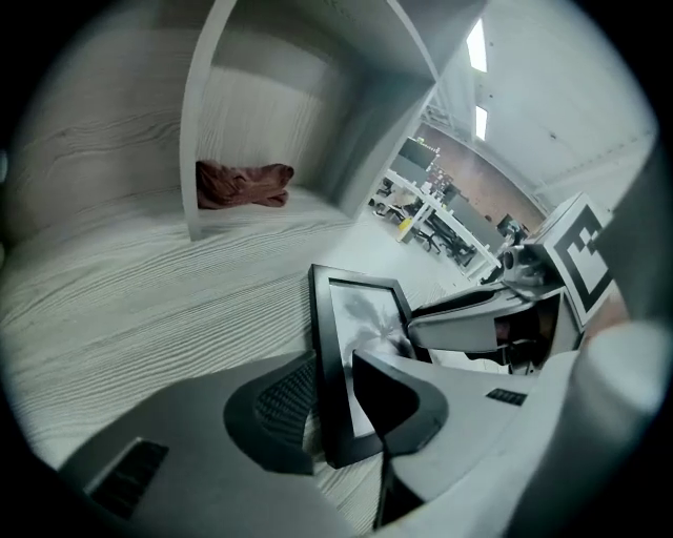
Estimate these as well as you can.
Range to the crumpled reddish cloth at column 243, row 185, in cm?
about 17.4 cm
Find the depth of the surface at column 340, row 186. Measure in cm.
about 30.1 cm
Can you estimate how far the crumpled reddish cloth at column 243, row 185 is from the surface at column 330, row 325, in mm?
about 200 mm
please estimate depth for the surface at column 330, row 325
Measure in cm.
about 12.7 cm
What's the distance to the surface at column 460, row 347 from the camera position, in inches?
about 3.9 in
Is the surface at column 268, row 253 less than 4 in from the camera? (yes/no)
no
